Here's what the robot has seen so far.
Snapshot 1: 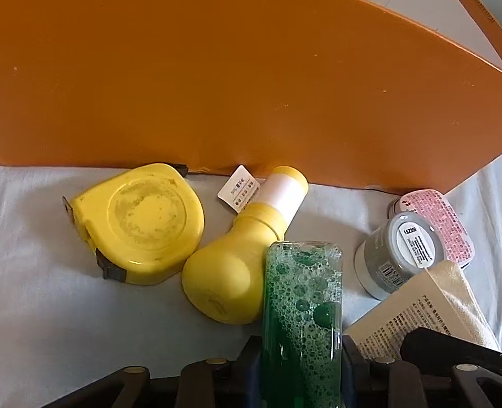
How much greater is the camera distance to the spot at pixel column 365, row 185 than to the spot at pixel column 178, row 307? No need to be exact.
Around 67 millimeters deeper.
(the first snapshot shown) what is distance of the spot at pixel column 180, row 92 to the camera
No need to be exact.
The camera is 143 millimeters from the spot at pixel column 180, row 92.
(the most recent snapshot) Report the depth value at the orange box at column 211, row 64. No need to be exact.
Looks like 133 millimeters.
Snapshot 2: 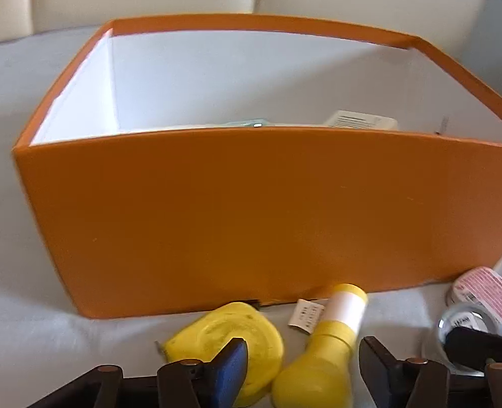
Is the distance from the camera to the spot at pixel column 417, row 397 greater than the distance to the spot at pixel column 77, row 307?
no
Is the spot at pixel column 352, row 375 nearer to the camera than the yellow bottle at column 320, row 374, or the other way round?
the yellow bottle at column 320, row 374
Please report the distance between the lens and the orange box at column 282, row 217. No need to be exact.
About 169 millimeters.
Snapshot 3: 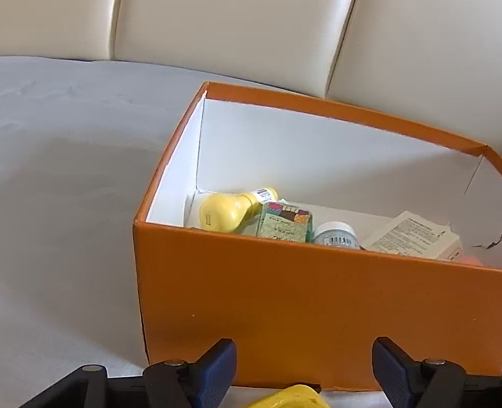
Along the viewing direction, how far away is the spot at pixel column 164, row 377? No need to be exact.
It's 91 millimeters away.
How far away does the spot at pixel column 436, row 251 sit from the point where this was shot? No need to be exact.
Around 259 millimeters.
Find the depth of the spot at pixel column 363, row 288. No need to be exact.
Approximately 159 millimeters.
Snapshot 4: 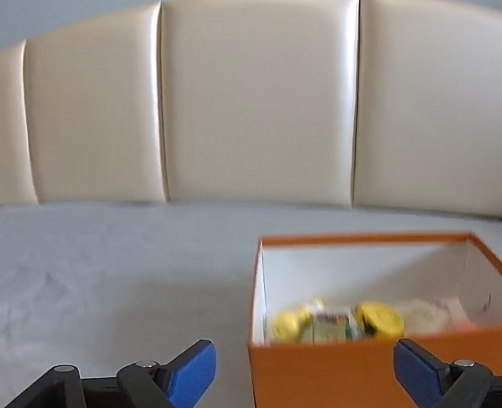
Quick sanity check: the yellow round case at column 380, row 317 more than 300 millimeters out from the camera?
yes
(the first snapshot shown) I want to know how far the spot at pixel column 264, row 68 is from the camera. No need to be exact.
About 137 millimeters.
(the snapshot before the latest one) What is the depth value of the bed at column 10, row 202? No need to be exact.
Roughly 322 millimeters from the viewpoint.
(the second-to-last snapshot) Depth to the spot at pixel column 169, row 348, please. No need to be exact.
Depth: 189 millimeters.
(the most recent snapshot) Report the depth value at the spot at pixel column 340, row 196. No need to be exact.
About 878 millimeters from the camera.
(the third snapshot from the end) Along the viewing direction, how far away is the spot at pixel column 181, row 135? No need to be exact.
The spot at pixel column 181, row 135 sits about 135 millimeters away.
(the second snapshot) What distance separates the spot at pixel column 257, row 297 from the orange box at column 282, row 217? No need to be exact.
Just about 60 millimeters.
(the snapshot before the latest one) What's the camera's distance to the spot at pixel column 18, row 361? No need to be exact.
Roughly 191 millimeters from the viewpoint.
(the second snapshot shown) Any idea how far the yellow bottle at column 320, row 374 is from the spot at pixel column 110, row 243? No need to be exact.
My estimate is 111 millimeters.
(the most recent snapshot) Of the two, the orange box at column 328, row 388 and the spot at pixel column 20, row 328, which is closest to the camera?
The orange box at column 328, row 388, it seems.
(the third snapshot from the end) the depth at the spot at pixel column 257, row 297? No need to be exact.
207 millimeters or so.
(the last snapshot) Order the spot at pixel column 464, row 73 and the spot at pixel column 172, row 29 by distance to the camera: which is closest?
Closer: the spot at pixel column 464, row 73
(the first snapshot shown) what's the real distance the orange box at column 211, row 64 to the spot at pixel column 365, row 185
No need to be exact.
approx 130 millimeters
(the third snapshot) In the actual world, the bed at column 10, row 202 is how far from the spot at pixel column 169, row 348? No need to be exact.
approx 253 millimeters
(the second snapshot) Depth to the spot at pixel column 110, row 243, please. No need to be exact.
Estimated at 163 millimeters.
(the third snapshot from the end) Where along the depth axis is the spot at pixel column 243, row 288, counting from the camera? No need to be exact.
I'd say 199 millimeters.
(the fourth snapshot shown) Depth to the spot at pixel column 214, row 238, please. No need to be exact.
It's about 759 millimeters away.
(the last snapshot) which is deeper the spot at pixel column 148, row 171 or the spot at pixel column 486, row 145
The spot at pixel column 148, row 171.
